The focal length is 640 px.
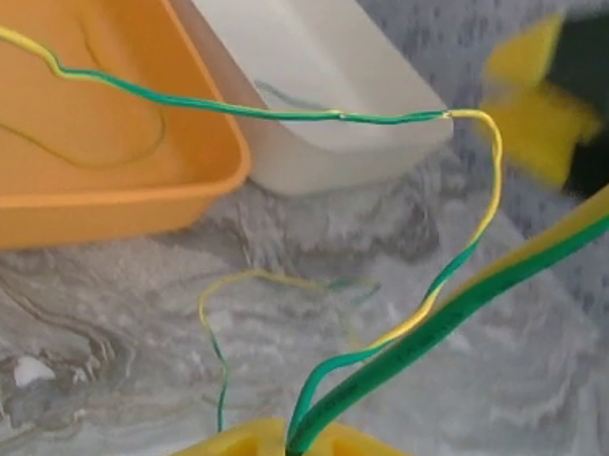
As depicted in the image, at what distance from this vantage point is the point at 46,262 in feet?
1.313

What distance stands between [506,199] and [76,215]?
0.613 meters

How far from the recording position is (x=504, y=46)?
1.011 ft

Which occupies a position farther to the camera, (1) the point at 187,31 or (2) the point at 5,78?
(1) the point at 187,31

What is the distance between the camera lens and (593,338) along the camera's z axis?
0.696 m

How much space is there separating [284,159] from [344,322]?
0.459ft

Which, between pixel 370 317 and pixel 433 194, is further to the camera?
pixel 433 194

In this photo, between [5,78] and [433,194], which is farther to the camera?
[433,194]

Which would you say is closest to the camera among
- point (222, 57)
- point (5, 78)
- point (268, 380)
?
point (268, 380)

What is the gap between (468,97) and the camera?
0.854m

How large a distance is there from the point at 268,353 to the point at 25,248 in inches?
6.98

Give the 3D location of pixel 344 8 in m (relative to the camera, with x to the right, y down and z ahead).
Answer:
(0.046, -0.255, 0.735)

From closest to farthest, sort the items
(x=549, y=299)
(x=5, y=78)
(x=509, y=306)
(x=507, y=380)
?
1. (x=5, y=78)
2. (x=507, y=380)
3. (x=509, y=306)
4. (x=549, y=299)

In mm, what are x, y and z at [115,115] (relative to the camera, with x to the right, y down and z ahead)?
(-154, -92, 510)

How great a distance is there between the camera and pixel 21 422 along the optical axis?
33.3 cm

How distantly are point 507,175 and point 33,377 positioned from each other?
2.140ft

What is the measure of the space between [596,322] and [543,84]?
1.912 ft

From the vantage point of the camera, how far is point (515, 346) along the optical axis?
2.006 ft

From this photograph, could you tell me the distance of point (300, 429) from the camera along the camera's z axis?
8.3 centimetres

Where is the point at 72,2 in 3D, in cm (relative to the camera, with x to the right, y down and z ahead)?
(-21.5, -20.9, 57.3)

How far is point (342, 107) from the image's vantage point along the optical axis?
0.717m

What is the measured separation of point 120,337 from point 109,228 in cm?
7.0

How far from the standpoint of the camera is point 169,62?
520 millimetres
